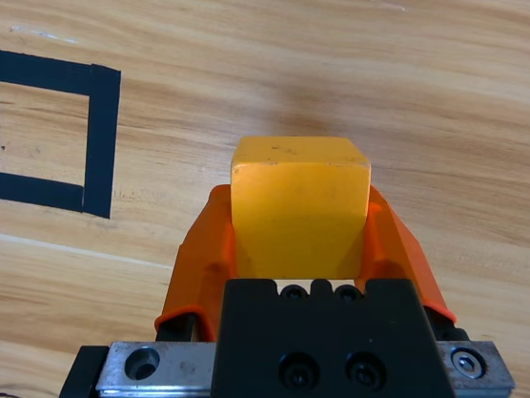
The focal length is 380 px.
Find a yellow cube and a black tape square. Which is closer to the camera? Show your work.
Yellow cube: pixel (300, 188), depth ≈ 11.5 cm
Black tape square: pixel (97, 82), depth ≈ 24.1 cm
Depths: 11.5 < 24.1
Answer: yellow cube
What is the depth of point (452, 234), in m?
0.254
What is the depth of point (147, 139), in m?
0.249
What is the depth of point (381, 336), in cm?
6.7
